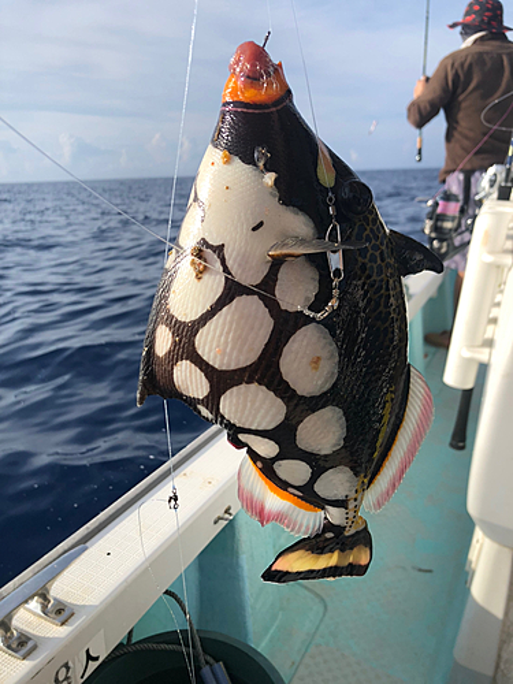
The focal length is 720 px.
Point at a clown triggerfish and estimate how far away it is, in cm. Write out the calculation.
Position in the image: (290, 326)
Edges: (241, 47), (335, 576)
Span in pixels = √((335 − 241)² + (576 − 47)²) = 537 px
True span ≈ 34.0 cm
Distance = focal length × true span ÷ span in pixels = 720 × 34.0 ÷ 537 = 45.6 cm
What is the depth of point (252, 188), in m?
0.440
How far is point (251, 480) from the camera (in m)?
0.551
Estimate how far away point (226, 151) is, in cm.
44.2
